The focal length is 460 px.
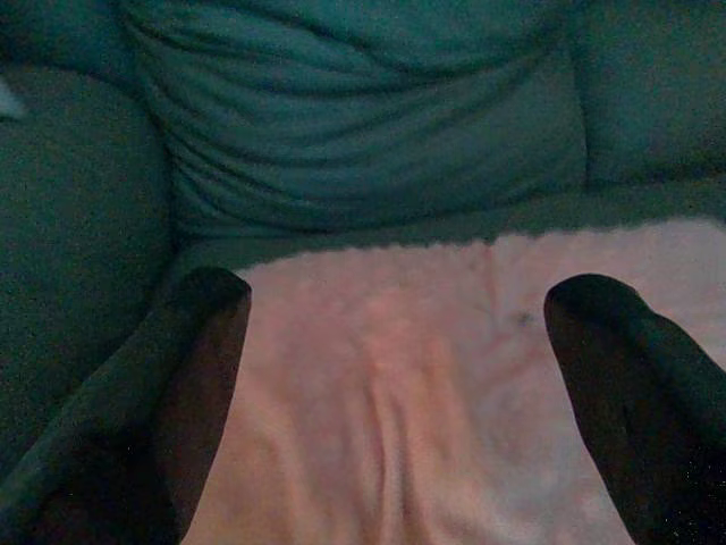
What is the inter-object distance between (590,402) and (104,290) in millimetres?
283

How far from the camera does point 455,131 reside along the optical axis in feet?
1.43

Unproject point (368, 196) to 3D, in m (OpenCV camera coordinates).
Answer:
(0.001, -0.069, 0.427)

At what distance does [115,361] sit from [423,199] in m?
0.40

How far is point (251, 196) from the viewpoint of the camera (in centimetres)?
41.2

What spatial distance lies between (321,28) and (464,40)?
12.9cm

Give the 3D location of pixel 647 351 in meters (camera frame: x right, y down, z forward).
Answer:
(0.042, 0.012, 0.069)

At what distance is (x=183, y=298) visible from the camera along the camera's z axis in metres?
0.08

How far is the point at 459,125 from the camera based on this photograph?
435mm

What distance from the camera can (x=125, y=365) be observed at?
64 millimetres

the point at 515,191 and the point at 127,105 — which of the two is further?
the point at 515,191

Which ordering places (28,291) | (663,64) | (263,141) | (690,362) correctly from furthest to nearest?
(663,64) → (263,141) → (28,291) → (690,362)

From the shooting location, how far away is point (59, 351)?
0.23 metres

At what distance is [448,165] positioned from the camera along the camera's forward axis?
0.44 meters

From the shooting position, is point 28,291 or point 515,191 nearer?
point 28,291

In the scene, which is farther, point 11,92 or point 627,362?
point 11,92

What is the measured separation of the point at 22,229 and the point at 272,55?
0.771 ft

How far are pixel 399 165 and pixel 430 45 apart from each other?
10.6 centimetres

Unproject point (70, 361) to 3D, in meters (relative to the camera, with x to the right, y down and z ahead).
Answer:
(-0.153, 0.046, 0.237)

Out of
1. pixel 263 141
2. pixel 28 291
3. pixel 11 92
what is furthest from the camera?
pixel 263 141

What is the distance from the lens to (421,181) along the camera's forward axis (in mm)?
438

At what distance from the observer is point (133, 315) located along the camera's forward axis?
11.96 inches

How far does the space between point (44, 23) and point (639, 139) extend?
1.961 feet
